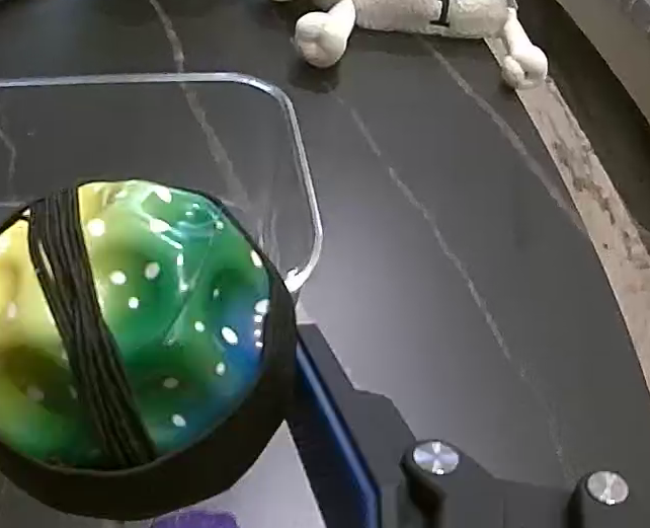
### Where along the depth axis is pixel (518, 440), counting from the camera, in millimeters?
Roughly 330 mm.

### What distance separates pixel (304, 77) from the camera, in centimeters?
It's roughly 50.0 cm from the lens.

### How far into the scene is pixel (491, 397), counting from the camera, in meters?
I'd say 0.344 m.

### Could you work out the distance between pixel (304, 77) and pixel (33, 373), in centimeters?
About 45.2 cm.

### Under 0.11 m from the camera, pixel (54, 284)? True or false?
true

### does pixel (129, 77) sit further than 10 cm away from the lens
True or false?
true

